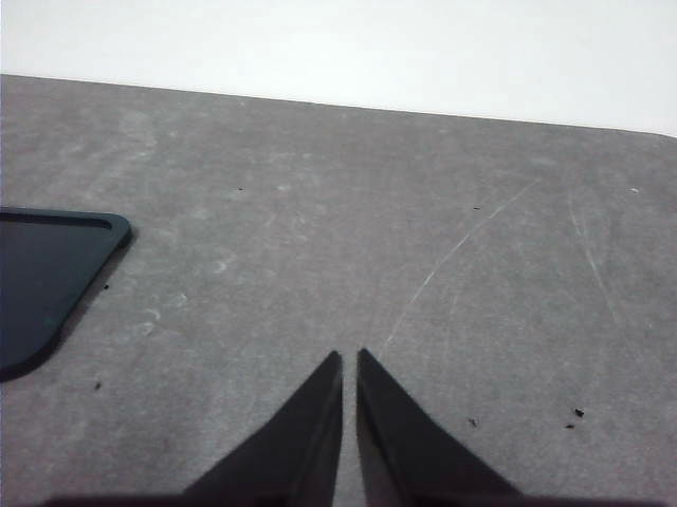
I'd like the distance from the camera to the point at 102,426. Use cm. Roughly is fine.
About 23 centimeters.
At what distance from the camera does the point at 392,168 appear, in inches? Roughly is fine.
It's about 21 inches away.
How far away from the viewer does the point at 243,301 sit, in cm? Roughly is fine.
Around 32 centimeters.
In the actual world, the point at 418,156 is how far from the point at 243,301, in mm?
Roughly 320 millimeters.
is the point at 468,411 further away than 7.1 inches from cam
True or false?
true
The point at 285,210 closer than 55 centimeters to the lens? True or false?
true
